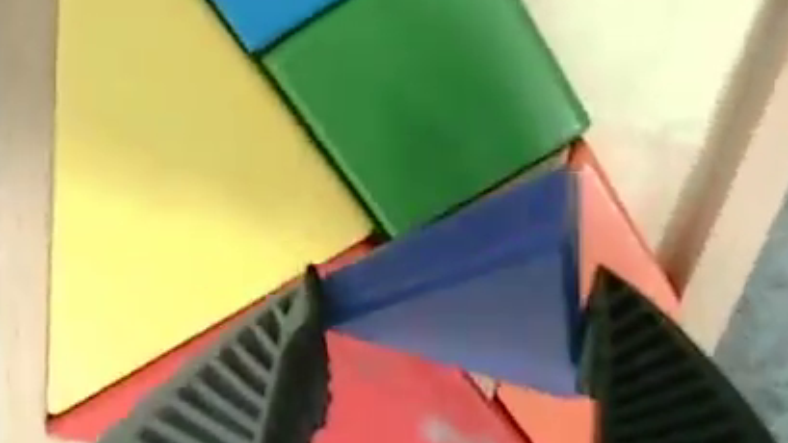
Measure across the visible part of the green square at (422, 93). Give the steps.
True size ~ 3.5 cm
Endpoints: (330, 154), (533, 21)
Size in the image = sqrt((533 - 330)**2 + (154 - 21)**2) = 243 px
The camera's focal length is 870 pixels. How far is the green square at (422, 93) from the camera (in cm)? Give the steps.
Distance = focal length * true size / size in the image = 870 * 3.5 / 243 = 12.5 cm
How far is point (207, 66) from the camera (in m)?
0.126
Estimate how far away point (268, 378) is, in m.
0.104
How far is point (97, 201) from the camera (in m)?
0.135
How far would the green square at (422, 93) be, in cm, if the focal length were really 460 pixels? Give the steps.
Distance = focal length * true size / size in the image = 460 * 3.5 / 243 = 6.6 cm
